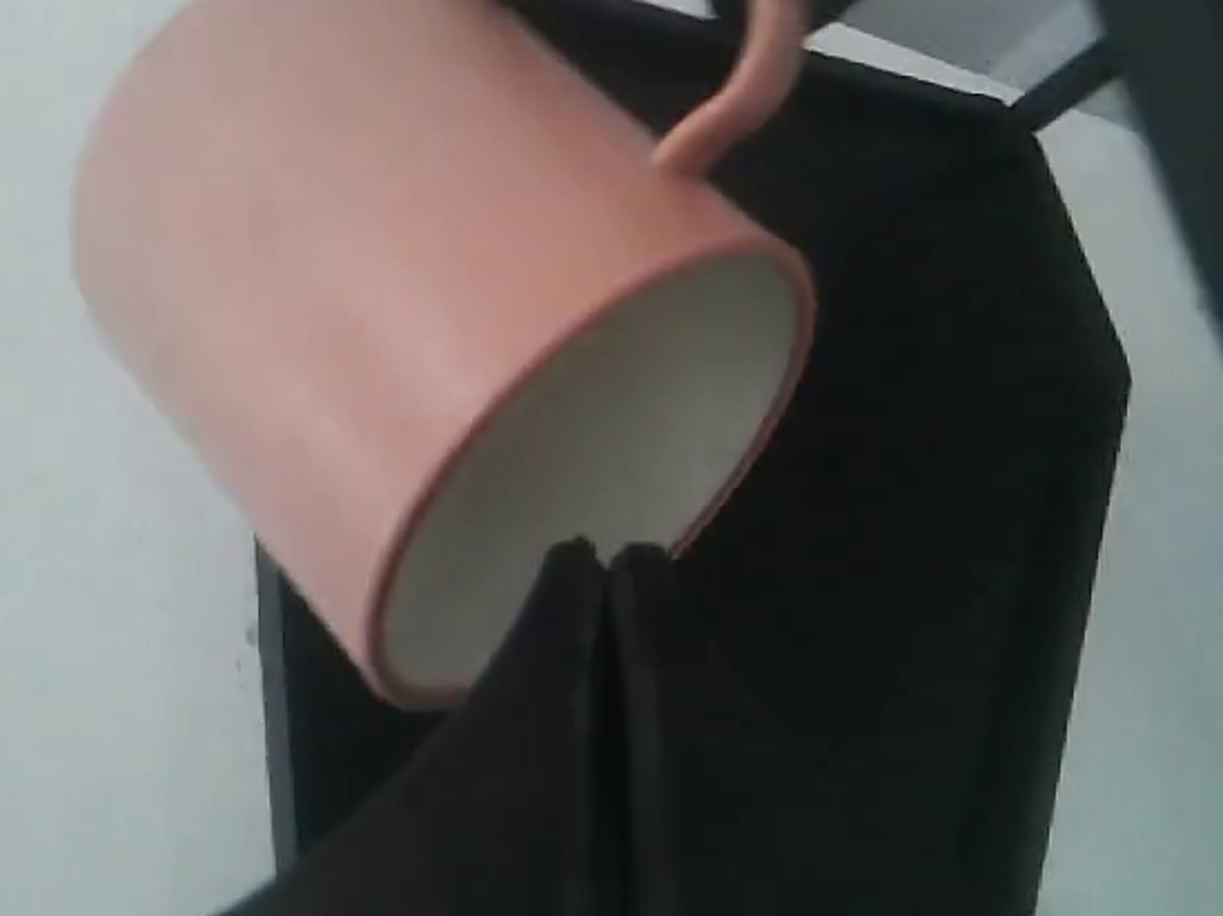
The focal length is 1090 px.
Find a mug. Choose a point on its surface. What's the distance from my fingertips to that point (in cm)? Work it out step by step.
Where the fingertips would meet: at (608, 624), depth ~ 12.0 cm
Mug: at (460, 326), depth ~ 12.9 cm
Forward = object depth - fingertip depth = 12.9 - 12.0 = 0.9 cm
Right of the fingertips ~ -1.7 cm
Down from the fingertips ~ -3.2 cm
Total distance = sqrt(forward**2 + right**2 + down**2) = sqrt(0.9**2 + (-1.7)**2 + (-3.2)**2) = 3.7 cm
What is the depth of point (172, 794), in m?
0.323
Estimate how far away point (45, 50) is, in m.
0.412
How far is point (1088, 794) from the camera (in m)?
0.501
